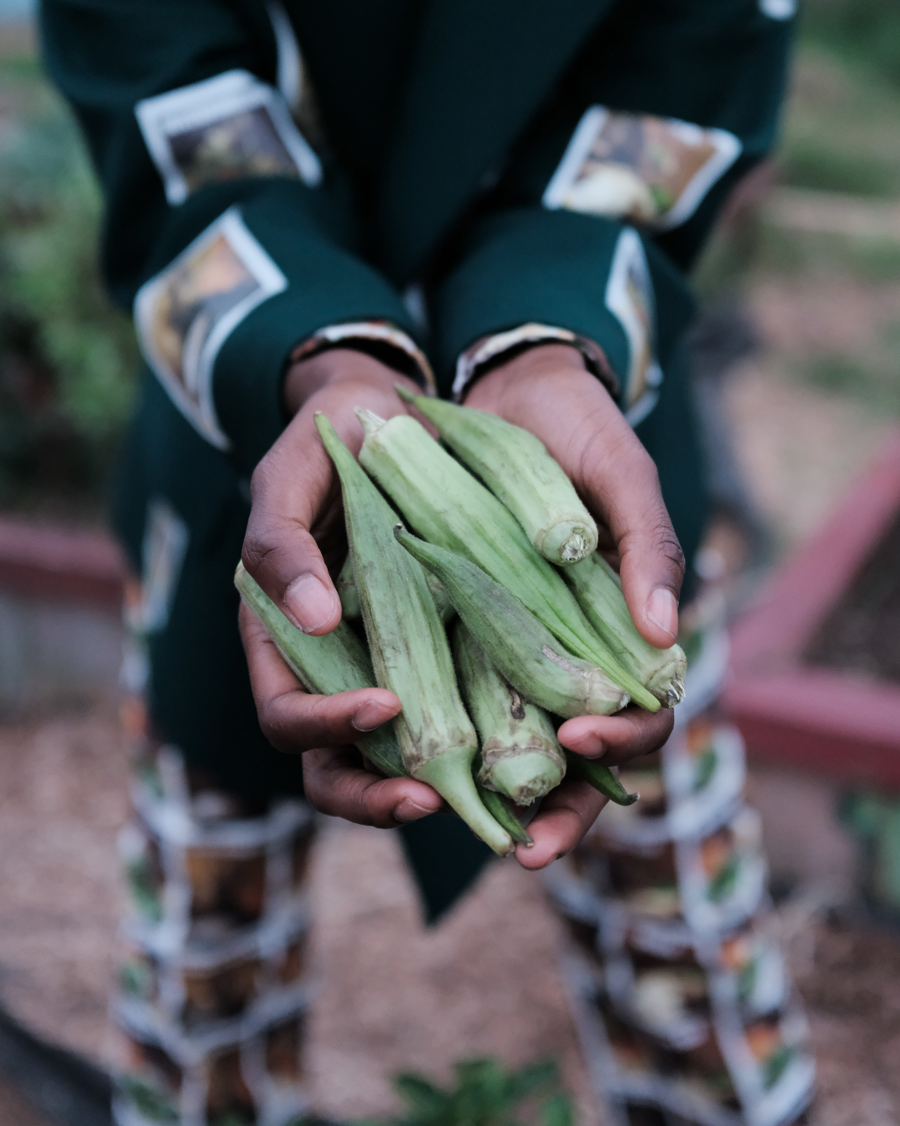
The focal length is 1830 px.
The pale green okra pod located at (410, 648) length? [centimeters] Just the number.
16.8
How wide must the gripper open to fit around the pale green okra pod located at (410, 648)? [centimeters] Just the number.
2.7
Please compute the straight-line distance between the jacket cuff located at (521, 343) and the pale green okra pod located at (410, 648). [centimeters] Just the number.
15.3
